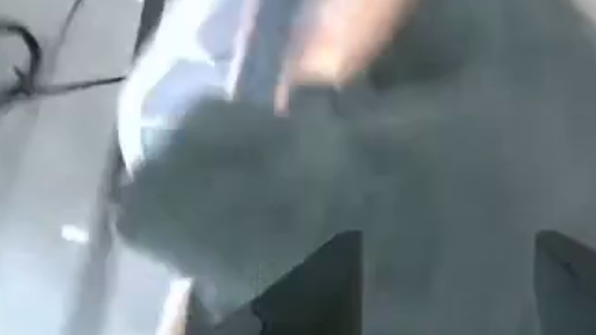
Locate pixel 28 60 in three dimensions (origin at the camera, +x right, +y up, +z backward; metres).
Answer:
(-0.763, 0.311, -1.866)

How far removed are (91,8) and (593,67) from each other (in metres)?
1.657

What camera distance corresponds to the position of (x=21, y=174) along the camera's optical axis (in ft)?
6.275

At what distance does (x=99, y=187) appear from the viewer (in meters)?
1.730

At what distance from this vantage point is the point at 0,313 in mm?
2023

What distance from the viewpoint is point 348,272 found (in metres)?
0.088

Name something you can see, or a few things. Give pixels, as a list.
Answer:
- hat [485,97]

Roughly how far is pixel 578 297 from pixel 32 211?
1987 mm

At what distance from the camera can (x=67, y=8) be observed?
178.0 centimetres

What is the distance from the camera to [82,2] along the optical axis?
5.721ft

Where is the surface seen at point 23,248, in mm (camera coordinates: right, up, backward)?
(-802, -241, -1934)

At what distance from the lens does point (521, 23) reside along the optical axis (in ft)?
0.958

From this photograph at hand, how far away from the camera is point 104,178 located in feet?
5.623
